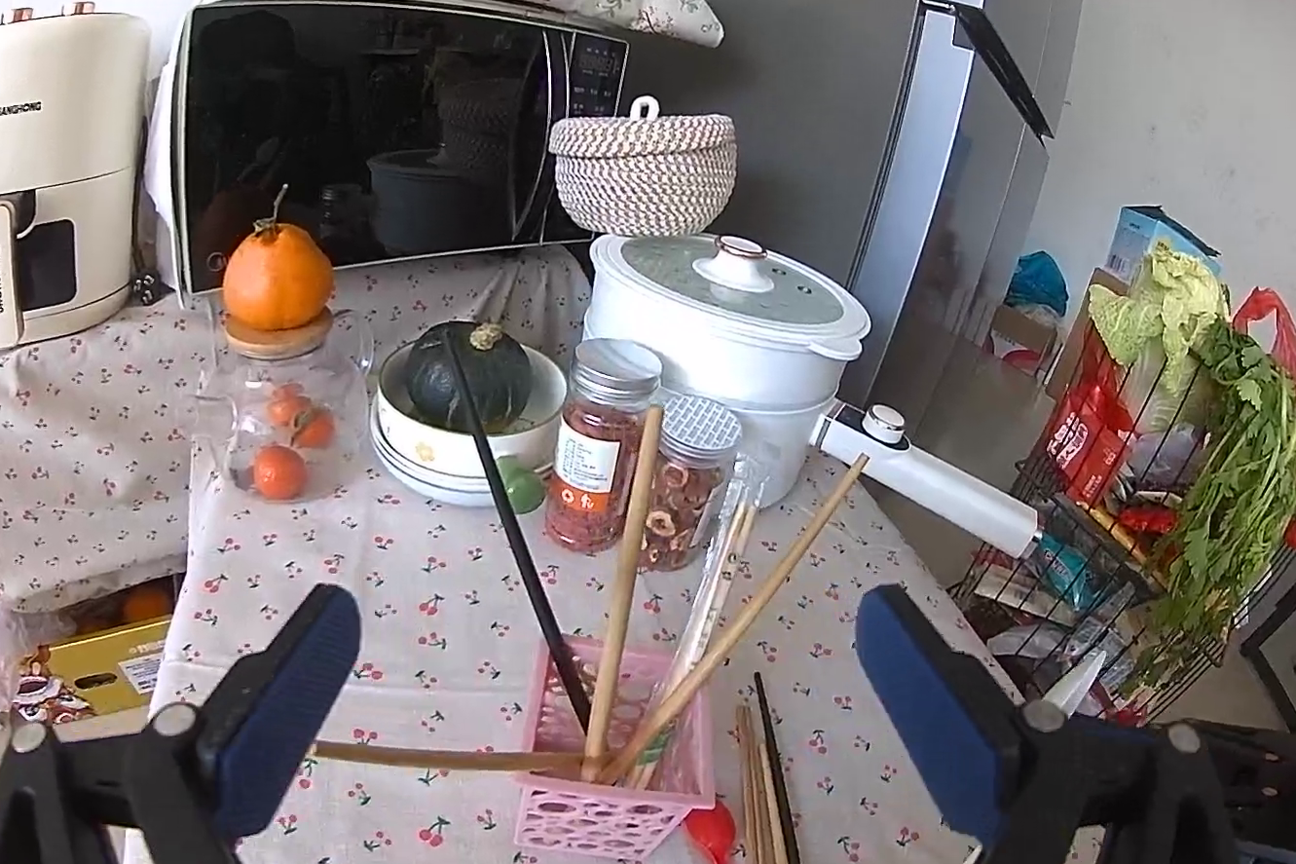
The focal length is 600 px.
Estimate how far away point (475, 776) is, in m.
0.271
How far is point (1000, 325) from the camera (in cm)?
214.7
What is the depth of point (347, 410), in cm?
45.0
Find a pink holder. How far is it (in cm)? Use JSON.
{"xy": [580, 817], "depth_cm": 21.4}
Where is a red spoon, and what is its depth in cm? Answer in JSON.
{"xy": [710, 826], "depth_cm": 25.8}
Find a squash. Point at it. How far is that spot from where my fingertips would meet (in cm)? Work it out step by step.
Where the fingertips would meet: at (604, 578), depth: about 13.1 cm
Squash: at (499, 374), depth: about 43.3 cm
Ahead = object depth - fingertip depth = 43.3 - 13.1 = 30.2 cm
Right of the fingertips: about -7.7 cm
Down from the fingertips: about -6.9 cm
Total distance = sqrt(ahead^2 + right^2 + down^2) = sqrt(30.2^2 + (-7.7)^2 + (-6.9)^2) = 31.9 cm
